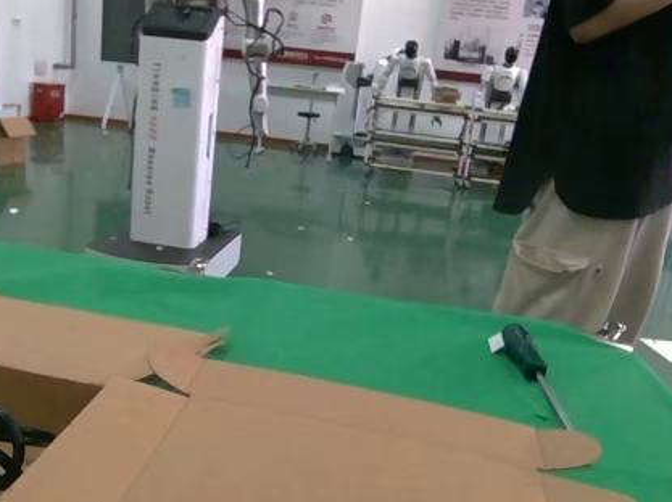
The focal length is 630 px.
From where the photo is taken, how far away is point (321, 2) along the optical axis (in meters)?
6.157

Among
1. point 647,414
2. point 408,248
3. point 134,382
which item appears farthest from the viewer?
point 408,248

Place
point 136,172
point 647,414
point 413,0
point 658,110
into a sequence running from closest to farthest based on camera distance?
point 647,414
point 658,110
point 136,172
point 413,0

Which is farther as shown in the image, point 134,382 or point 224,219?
point 224,219

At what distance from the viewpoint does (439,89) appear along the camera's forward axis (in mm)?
6253

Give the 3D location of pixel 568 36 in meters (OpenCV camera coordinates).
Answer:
(0.444, -0.414, 1.264)

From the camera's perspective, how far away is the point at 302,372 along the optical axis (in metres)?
0.603

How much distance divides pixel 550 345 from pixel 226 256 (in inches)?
79.94

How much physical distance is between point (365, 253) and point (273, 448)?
329.5 cm

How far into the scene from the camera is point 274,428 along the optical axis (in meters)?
0.410

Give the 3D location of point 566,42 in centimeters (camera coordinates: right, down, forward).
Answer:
(44.4, -40.4, 127.1)

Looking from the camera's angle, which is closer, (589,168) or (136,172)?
(589,168)

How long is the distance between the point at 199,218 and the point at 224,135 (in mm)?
3712

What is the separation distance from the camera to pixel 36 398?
42.9 centimetres

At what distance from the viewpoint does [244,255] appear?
11.036 feet

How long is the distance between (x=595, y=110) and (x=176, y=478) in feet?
3.812

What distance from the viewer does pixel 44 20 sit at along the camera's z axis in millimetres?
6241

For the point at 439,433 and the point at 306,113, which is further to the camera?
the point at 306,113

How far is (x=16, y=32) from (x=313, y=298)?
643.3 cm

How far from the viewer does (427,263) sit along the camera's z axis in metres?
3.661

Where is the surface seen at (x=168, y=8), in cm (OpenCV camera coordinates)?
(-66.1, -95.6, 244.5)

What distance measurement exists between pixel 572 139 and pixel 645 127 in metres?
0.127

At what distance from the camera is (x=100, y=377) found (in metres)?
0.435
